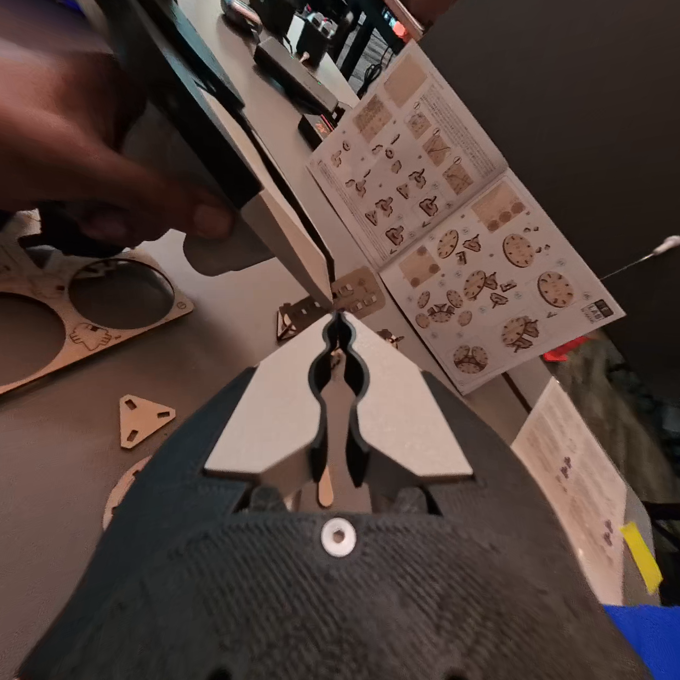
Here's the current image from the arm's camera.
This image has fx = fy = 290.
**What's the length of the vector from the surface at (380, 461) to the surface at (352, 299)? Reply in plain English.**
The 3D distance between the surface at (380, 461) and the surface at (352, 299) comes to 4.0 inches.

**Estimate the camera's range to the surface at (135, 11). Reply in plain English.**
Seen from the camera, the surface at (135, 11) lies at a depth of 3.5 inches.

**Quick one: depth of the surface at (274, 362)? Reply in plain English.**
From the lens, the surface at (274, 362) is about 3.8 inches away.

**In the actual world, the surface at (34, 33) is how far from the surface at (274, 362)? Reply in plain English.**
Taking depth into account, the surface at (34, 33) and the surface at (274, 362) are 14.7 inches apart.

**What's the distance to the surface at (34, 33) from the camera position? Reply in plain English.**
Measured from the camera, the surface at (34, 33) is 9.3 inches away.

